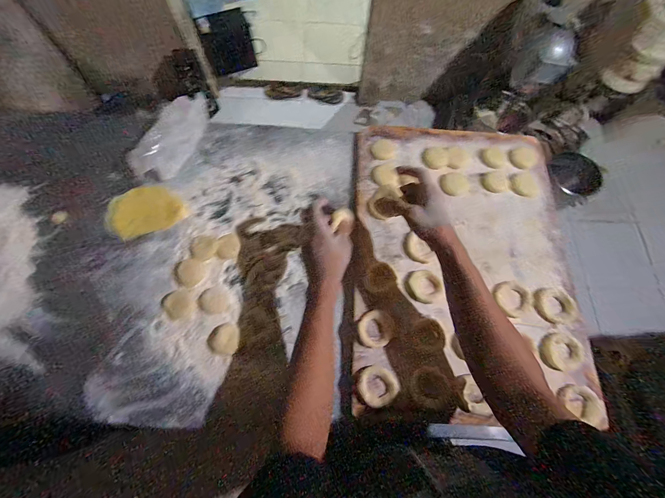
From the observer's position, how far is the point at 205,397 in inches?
19.24

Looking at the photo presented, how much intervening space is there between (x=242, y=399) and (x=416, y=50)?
1.79 metres

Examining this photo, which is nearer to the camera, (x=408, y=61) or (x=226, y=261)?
(x=226, y=261)

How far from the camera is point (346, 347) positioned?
509 millimetres

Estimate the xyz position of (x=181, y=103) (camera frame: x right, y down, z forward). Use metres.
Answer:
(-0.359, -0.346, 0.675)

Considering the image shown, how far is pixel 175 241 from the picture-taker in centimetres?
58.9

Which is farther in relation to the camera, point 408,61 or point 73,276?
point 408,61

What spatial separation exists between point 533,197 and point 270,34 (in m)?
2.34

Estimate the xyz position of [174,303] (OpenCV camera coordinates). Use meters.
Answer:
(-0.301, 0.104, 0.544)

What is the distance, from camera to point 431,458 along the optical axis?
41.7cm

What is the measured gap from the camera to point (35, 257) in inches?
22.06

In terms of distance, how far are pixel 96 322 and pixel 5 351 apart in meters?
0.14

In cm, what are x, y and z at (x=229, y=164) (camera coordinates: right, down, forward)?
(-23.6, -19.3, 65.4)

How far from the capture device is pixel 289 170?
65.2cm

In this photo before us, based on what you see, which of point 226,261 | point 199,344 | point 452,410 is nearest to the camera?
point 452,410

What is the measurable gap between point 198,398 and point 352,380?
26.6 cm

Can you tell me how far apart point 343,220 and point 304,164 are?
24.3 cm

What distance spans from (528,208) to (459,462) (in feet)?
1.65

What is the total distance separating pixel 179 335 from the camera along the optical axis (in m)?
0.53

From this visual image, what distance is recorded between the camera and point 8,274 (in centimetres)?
55.5

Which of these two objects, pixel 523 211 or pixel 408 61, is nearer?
pixel 523 211

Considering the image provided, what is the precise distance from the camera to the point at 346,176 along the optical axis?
0.64 meters

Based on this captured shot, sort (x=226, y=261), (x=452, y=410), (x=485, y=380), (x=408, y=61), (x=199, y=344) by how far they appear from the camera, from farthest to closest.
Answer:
1. (x=408, y=61)
2. (x=226, y=261)
3. (x=199, y=344)
4. (x=452, y=410)
5. (x=485, y=380)
